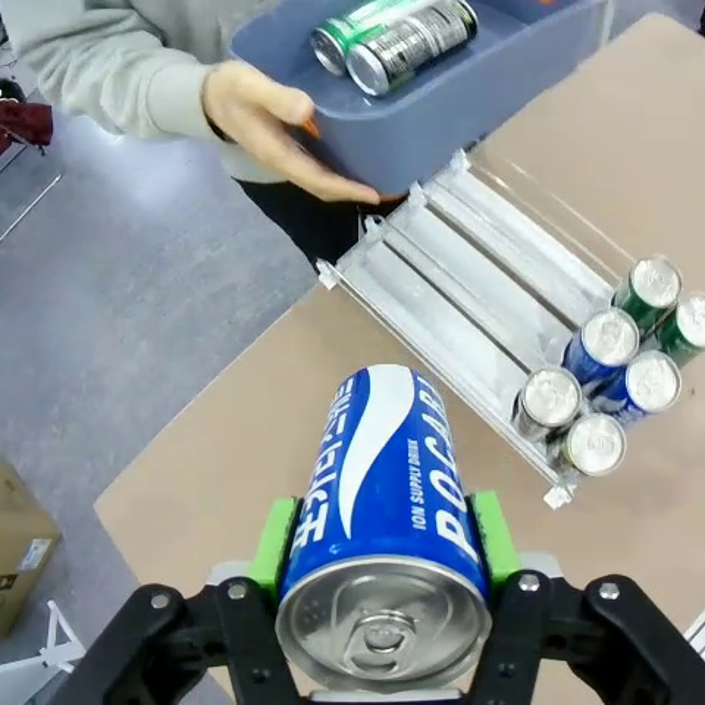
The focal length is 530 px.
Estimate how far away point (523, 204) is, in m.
0.627
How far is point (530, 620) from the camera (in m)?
0.092
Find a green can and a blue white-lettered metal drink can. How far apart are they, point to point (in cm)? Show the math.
Green can: at (646, 294), depth ≈ 43.1 cm
Blue white-lettered metal drink can: at (382, 613), depth ≈ 10.4 cm
Gap in the image plane ≈ 25.6 cm
Depth gap = 43.1 − 10.4 = 32.7 cm
Total distance = √(gap in the image plane² + depth gap²) = √(25.6² + 32.7²) = 41.5 cm
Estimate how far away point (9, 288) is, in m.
1.827
